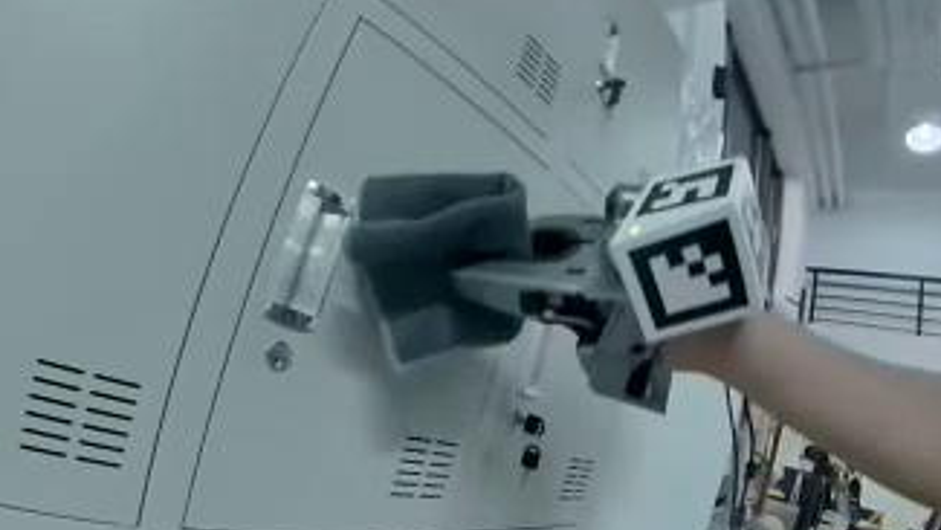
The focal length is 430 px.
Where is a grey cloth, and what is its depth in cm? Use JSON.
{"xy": [418, 230], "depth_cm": 27.4}
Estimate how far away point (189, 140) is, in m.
0.254
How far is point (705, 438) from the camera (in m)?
0.826
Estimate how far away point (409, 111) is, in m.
0.351
